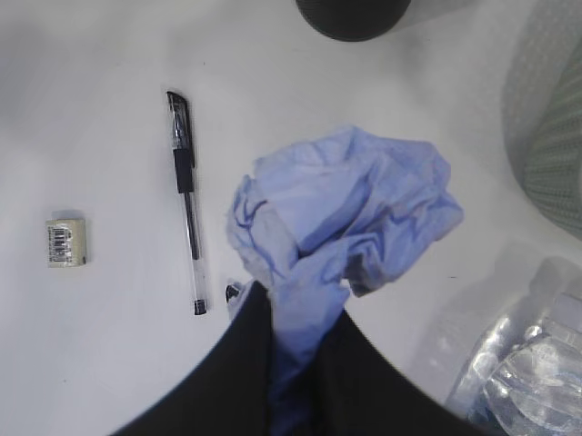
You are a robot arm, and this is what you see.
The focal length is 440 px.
pixel (347, 379) depth estimate (cm) = 7.3
pixel (102, 81) depth estimate (cm) = 31.0
pixel (249, 98) depth estimate (cm) = 30.3
pixel (132, 341) depth estimate (cm) = 31.5
